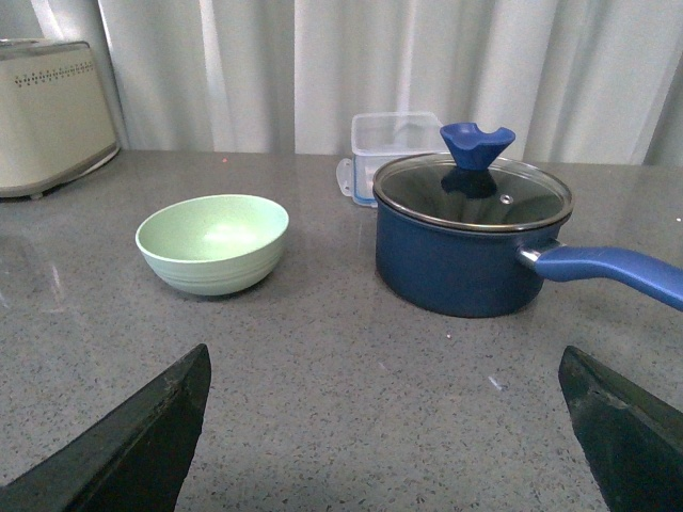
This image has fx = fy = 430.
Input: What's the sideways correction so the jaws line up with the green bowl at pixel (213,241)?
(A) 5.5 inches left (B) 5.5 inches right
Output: A
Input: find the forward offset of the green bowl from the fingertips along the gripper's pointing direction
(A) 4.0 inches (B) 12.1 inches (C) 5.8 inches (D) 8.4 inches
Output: B
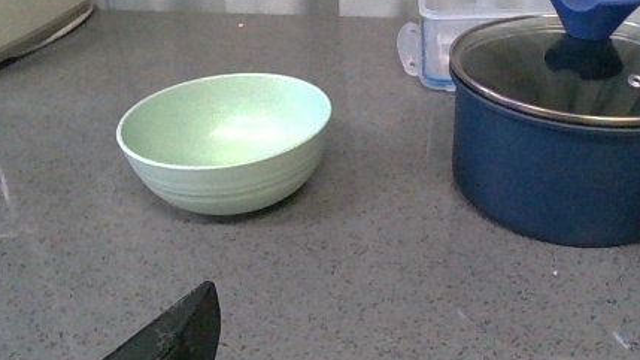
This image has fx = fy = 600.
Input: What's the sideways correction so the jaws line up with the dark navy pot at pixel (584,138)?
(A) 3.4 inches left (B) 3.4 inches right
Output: B
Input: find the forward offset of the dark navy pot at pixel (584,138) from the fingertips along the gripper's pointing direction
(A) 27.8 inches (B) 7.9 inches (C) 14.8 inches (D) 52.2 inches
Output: B
